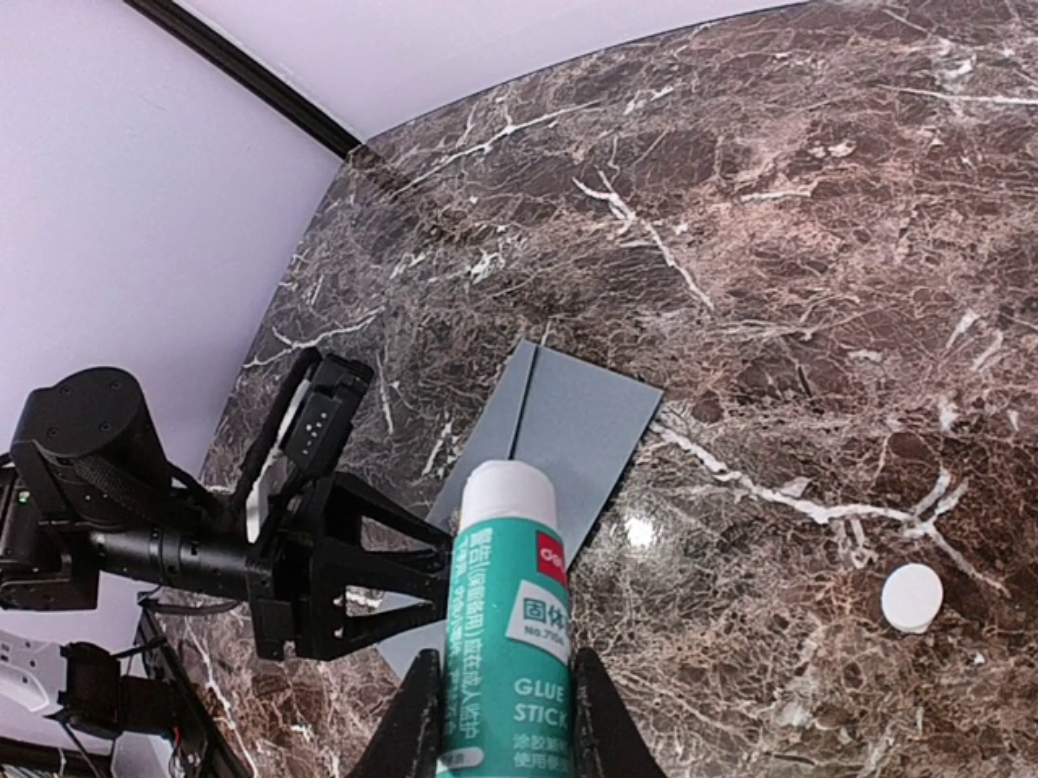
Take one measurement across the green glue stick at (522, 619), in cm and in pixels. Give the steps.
Actual size ≈ 2.2 cm
Endpoints: (446, 619), (570, 619)
Size in pixels = 570 - 446 = 124 px
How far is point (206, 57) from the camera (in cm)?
60.5
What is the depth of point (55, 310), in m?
0.519
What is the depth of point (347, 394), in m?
0.231
